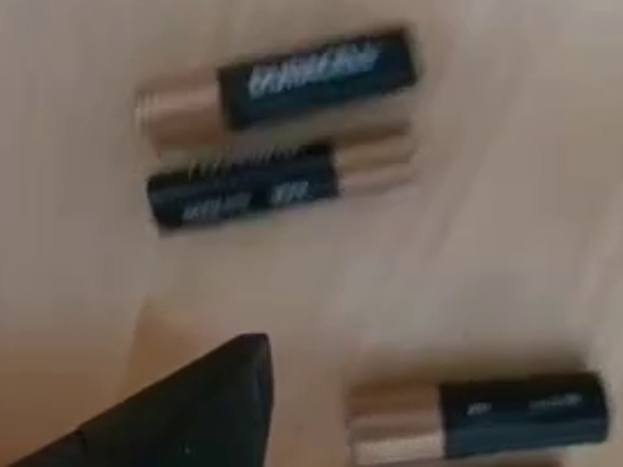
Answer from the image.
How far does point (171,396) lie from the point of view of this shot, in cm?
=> Maybe 8.6 centimetres.
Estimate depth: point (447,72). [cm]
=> 11.8 centimetres.
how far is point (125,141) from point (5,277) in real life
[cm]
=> It's about 3.2 centimetres.
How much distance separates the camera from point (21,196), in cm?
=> 12.8 centimetres.
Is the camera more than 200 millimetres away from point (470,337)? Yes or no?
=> No.
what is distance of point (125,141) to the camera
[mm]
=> Somewhere near 124 millimetres.
